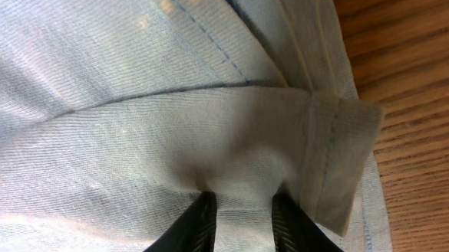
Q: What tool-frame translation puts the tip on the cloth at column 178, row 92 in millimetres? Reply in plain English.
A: 19 millimeters to the left, 46 millimeters up and 2 millimeters back in the gripper frame.
